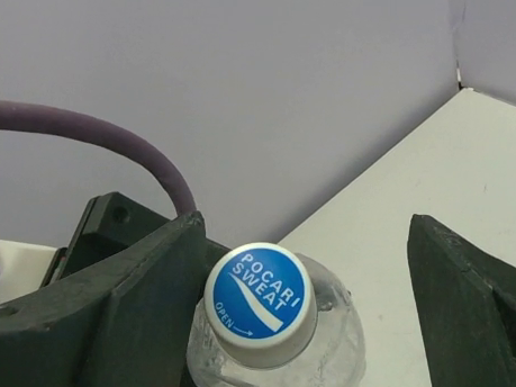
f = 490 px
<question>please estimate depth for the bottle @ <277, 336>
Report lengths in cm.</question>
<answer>12.6cm</answer>
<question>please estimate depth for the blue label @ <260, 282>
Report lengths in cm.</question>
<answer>13.2cm</answer>
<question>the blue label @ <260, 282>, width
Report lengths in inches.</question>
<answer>1.0in</answer>
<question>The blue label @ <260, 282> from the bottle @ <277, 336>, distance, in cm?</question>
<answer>1.5cm</answer>
